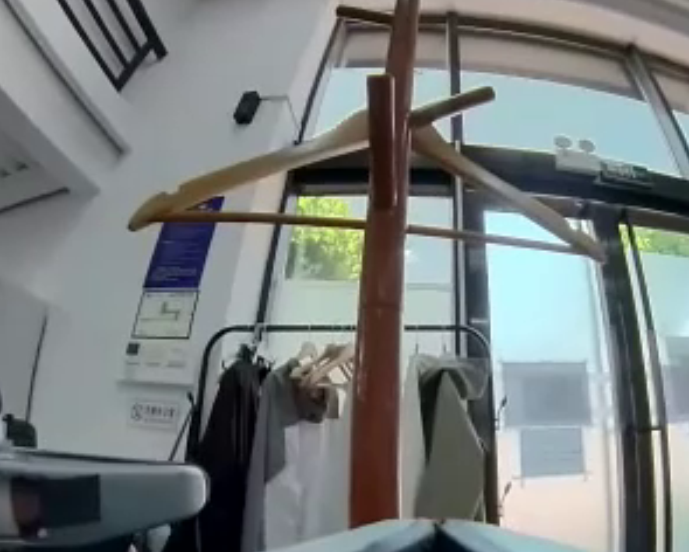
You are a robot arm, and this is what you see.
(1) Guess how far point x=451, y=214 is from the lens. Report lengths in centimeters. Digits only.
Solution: 183.7
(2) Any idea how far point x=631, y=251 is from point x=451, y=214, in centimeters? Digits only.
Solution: 99.9
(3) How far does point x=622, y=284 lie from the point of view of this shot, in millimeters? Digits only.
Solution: 1417
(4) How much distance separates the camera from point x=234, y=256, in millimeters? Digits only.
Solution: 1468
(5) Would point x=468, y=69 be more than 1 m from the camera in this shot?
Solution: yes
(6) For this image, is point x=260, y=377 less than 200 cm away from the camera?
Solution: yes
